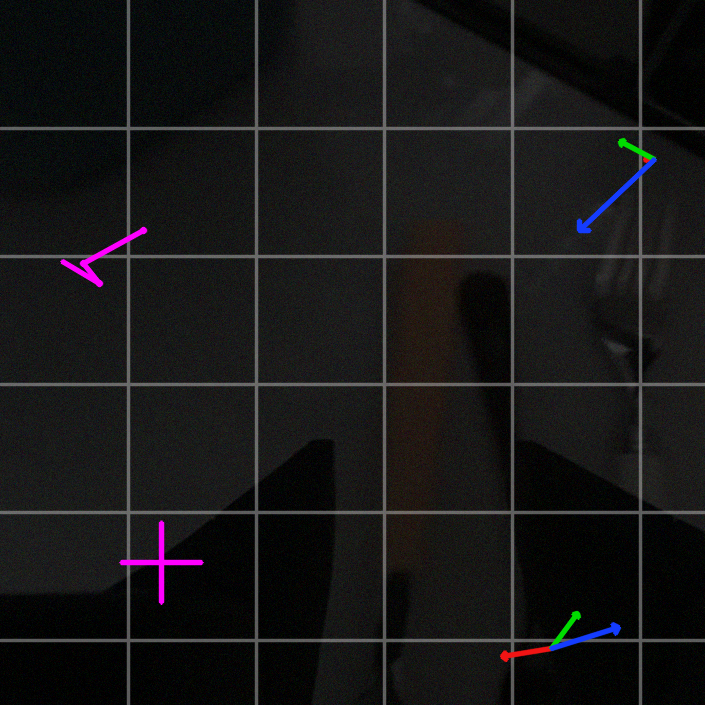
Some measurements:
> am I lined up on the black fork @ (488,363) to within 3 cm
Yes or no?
no
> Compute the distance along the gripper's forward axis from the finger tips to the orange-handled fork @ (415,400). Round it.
about 11 cm
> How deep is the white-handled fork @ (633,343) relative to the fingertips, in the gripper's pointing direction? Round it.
about 14 cm
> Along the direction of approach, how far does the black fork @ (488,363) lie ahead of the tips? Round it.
about 13 cm
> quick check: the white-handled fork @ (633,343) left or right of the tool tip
right
